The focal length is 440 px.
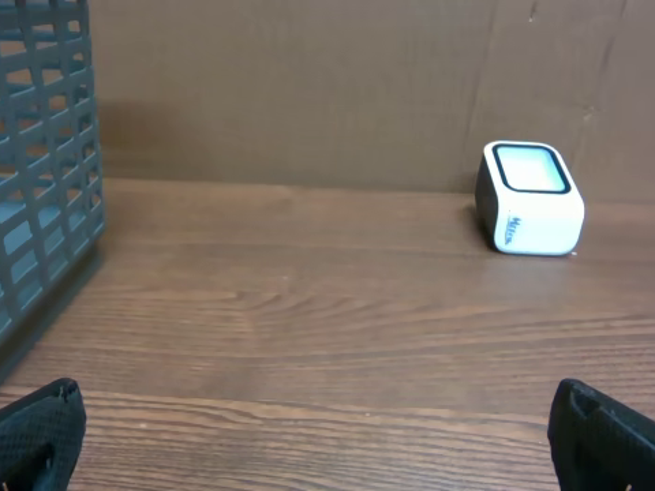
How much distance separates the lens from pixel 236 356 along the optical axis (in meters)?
0.332

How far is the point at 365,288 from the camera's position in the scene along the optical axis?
16.33 inches

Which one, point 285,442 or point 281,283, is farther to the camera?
point 281,283

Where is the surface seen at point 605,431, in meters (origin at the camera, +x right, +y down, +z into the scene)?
(0.044, 0.030, 0.071)

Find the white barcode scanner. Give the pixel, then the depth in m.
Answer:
[530, 198], 0.461 m

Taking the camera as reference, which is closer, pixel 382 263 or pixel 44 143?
pixel 44 143

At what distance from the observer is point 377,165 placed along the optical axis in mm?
613

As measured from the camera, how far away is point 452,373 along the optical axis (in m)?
0.328

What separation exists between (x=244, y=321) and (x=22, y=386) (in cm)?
16.2

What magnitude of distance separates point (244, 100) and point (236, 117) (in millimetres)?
27

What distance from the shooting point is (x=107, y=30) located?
54.4 cm

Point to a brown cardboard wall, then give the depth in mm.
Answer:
(350, 82), 559 mm

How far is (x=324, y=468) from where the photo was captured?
258 millimetres

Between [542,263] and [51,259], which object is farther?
[542,263]

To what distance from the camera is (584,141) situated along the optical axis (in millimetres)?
583

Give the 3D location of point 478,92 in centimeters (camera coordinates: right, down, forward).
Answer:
(18.8, -19.2, 55.8)

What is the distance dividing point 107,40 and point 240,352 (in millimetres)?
457

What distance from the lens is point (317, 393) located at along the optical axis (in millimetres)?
306

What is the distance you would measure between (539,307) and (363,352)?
0.573 feet
